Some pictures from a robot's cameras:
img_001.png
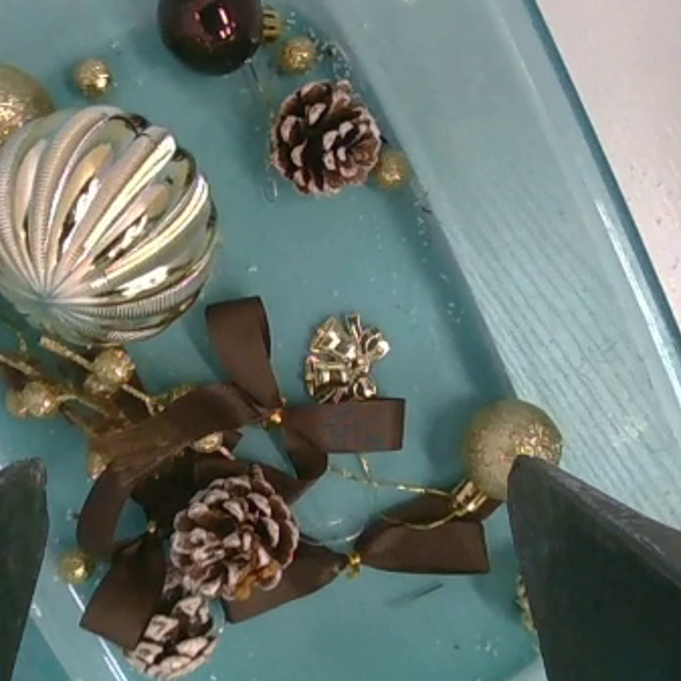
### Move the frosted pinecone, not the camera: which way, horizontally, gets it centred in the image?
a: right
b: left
a: right

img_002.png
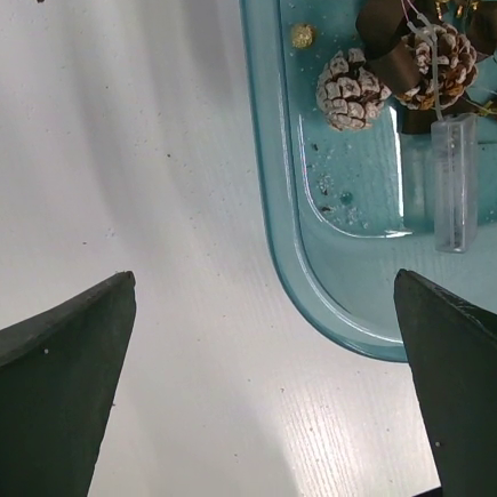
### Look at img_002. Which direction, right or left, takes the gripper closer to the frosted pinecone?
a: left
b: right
b: right

